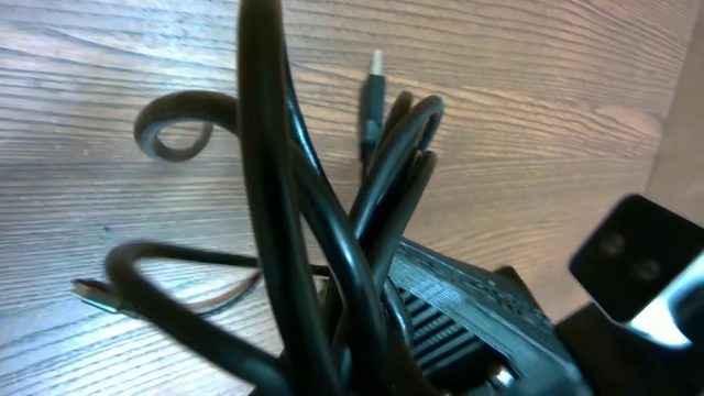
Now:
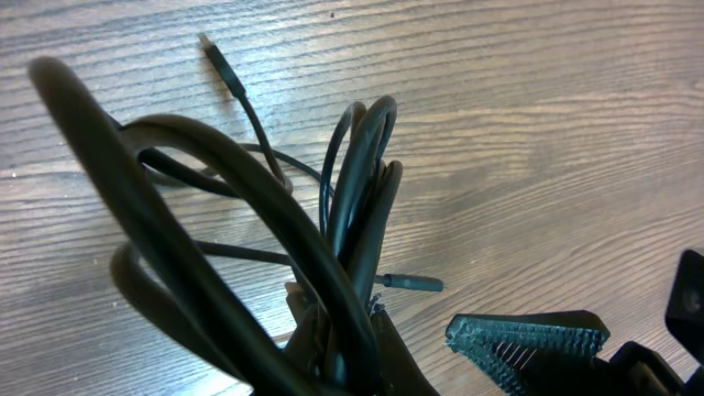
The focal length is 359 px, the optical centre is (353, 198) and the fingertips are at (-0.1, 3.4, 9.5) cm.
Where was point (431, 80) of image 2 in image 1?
[365, 36]
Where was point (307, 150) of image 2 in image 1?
[215, 74]
